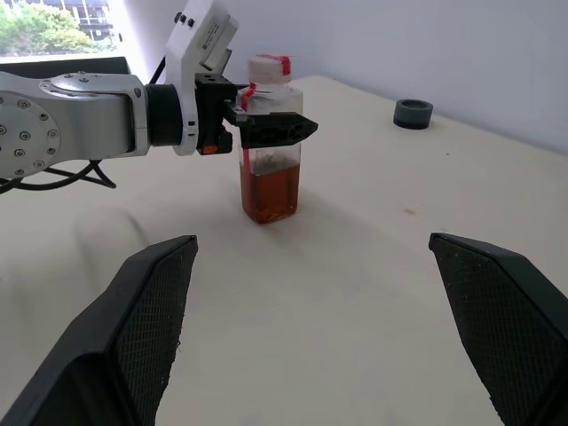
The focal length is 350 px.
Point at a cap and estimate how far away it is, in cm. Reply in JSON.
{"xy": [267, 68], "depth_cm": 29.6}
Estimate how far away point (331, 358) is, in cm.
24.0
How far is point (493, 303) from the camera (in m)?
0.074
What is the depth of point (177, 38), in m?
0.270
